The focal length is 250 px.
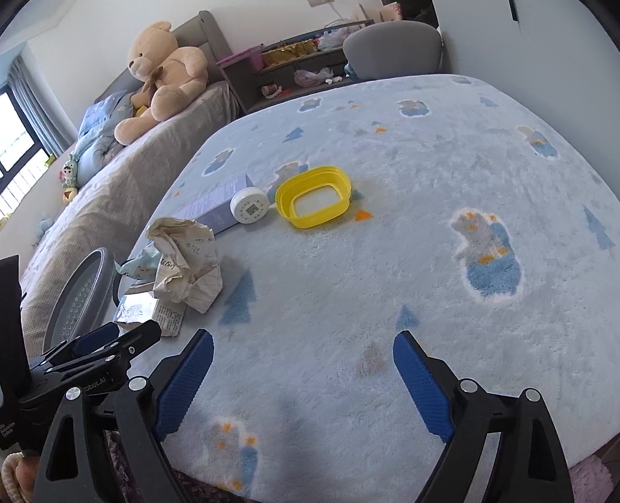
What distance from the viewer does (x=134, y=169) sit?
2.393 feet

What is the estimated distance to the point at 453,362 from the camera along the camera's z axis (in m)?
0.120

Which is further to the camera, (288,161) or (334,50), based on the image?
(334,50)

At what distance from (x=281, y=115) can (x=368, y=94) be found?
0.187 meters

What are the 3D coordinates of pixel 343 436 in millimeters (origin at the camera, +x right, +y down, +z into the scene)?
(20, 103, 113)

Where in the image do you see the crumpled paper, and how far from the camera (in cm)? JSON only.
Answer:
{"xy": [188, 265], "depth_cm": 18.6}

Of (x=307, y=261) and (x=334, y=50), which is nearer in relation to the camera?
(x=307, y=261)

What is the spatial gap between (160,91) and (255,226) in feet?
3.948

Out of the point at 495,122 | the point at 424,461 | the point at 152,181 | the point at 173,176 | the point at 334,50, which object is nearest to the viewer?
the point at 424,461

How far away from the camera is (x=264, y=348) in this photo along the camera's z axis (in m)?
0.167

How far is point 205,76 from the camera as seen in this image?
49.35 inches

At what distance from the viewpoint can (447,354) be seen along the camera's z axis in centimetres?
12.5

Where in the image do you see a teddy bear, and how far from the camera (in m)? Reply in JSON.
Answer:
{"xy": [161, 77], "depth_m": 1.150}

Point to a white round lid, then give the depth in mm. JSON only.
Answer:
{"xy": [249, 205], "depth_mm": 245}

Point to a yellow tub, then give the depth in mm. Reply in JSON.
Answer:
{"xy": [314, 195], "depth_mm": 259}

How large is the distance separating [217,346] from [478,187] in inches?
10.58

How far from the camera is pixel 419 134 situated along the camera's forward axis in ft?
0.918

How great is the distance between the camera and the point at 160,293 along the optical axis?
0.175m

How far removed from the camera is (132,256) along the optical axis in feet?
1.085

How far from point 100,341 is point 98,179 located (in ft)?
3.613

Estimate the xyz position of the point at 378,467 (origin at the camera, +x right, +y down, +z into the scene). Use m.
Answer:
(0.038, 0.115, 0.095)
